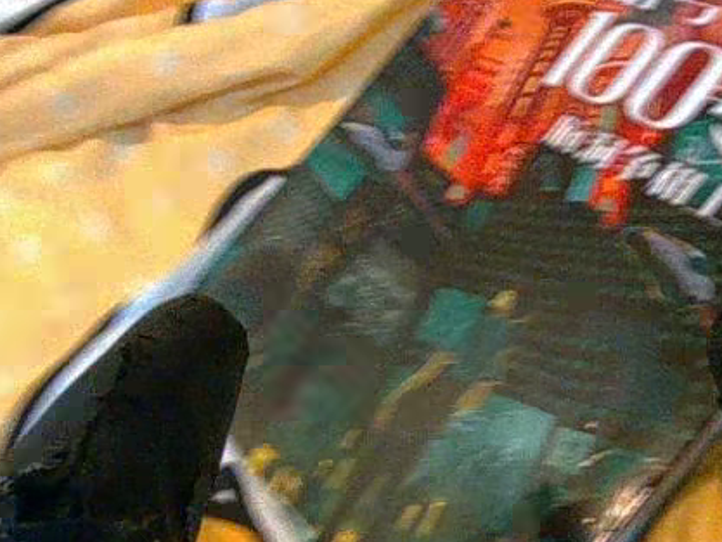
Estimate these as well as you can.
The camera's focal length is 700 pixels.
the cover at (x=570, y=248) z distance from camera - 15.3 cm
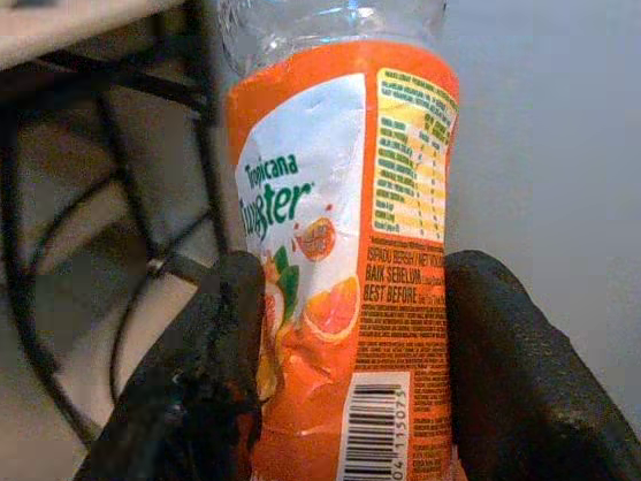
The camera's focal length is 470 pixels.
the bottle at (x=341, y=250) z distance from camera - 7.9 cm
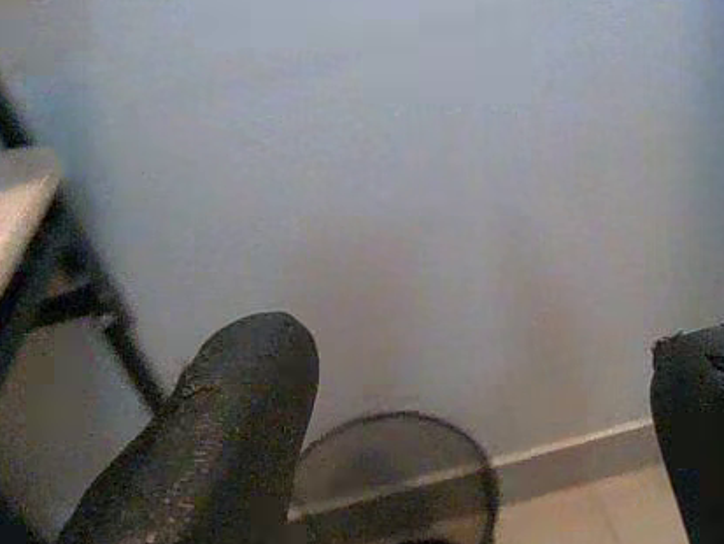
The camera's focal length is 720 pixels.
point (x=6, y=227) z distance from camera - 48.2 cm
